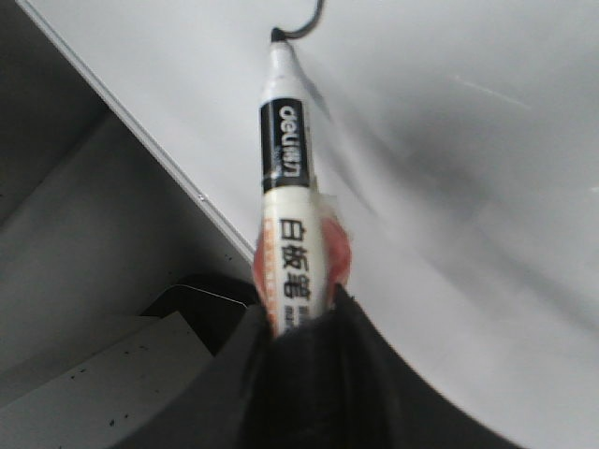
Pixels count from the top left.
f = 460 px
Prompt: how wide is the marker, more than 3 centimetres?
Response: No.

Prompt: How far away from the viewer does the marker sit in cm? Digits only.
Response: 11.7

